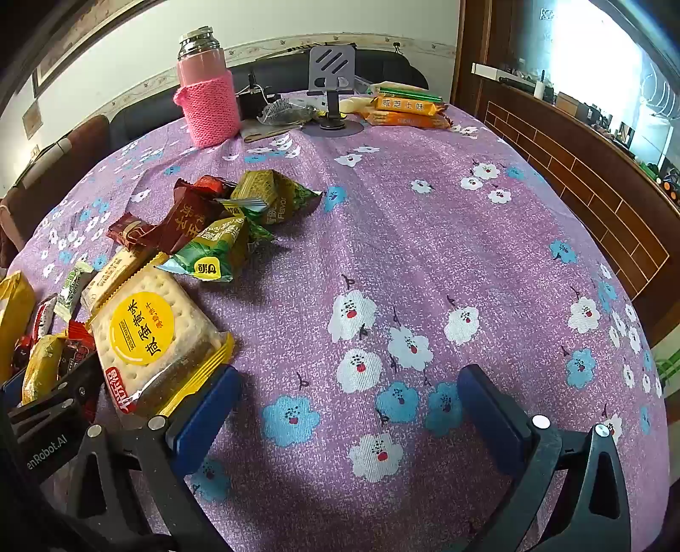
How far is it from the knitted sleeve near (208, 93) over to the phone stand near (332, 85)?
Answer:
about 6.3 in
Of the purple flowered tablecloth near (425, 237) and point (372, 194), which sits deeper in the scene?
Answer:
point (372, 194)
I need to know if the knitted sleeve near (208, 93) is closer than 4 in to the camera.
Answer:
no
